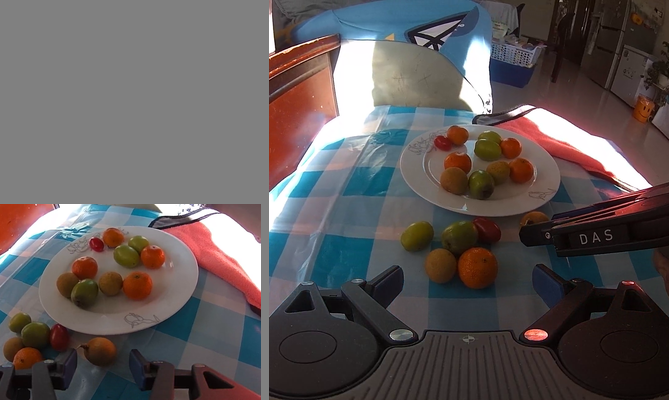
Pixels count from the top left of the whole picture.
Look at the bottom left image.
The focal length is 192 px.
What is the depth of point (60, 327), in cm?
19.3
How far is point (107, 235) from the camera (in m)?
0.266
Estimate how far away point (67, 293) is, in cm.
22.1
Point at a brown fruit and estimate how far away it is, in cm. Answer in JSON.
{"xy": [100, 350], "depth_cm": 16.1}
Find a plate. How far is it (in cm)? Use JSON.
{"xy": [182, 299], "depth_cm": 18.1}
